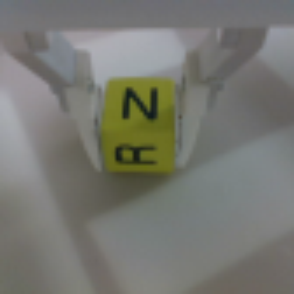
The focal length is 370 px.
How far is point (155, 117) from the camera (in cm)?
16.5
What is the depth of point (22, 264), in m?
0.155
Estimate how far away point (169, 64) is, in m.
0.220
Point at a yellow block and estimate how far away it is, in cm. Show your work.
Location: (138, 124)
Edges: (138, 78), (138, 169)
Span in the image = 169 - 78 = 91 px
Physical span ~ 4.3 cm
Depth = focal length * physical span / span in the image = 370 * 4.3 / 91 = 17.5 cm
